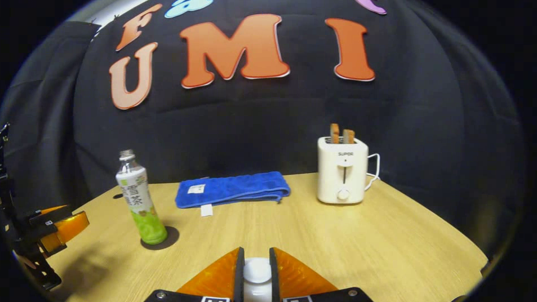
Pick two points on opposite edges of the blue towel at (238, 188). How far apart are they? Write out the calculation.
Actual span ~ 38.0 cm
Edge pixels: (177, 193), (288, 185)
Span in pixels = sqrt((288 - 177)**2 + (193 - 185)**2) = 111 px
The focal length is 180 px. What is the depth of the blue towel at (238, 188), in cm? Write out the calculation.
Distance = focal length * actual span / span in pixels = 180 * 38.0 / 111 = 61.6 cm
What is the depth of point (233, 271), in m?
0.103
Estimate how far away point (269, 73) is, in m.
0.569
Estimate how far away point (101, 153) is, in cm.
61.2
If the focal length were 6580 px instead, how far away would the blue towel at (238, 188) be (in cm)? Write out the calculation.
Distance = focal length * actual span / span in pixels = 6580 * 38.0 / 111 = 2252.6 cm
